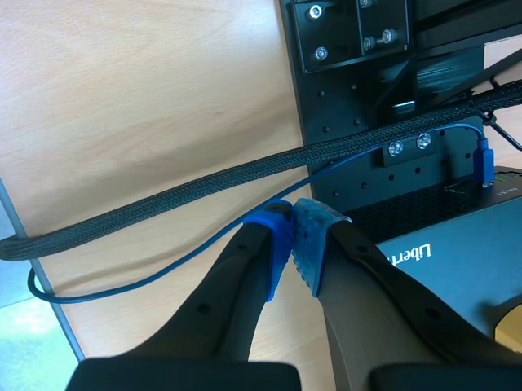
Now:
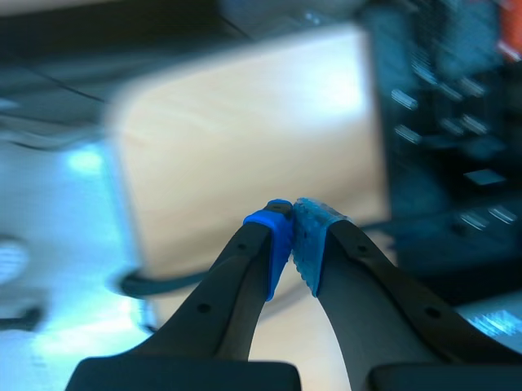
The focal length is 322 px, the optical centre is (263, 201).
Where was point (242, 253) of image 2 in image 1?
on the gripper
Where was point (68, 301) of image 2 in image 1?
out of view
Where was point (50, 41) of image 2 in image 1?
out of view
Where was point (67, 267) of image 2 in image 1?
out of view
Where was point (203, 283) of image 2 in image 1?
on the gripper
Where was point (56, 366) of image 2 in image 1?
out of view
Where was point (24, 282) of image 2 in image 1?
out of view
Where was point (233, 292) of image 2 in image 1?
on the gripper
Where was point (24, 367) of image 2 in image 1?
out of view
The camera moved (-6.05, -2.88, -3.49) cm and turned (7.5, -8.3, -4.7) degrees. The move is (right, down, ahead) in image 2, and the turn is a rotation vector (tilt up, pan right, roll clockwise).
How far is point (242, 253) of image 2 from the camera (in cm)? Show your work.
Match in image 1: it moves with the camera, so can't triangulate
Depth by eye: about 9.2 cm
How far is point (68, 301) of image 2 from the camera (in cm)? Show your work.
Match in image 1: out of view, so can't triangulate
Depth by eye: about 96.3 cm
